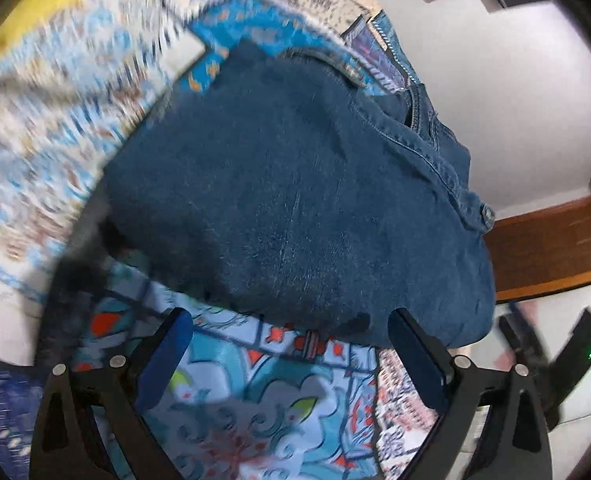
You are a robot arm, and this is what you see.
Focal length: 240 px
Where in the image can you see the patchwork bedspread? (250, 403)
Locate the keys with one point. No keys in view
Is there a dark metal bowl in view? No
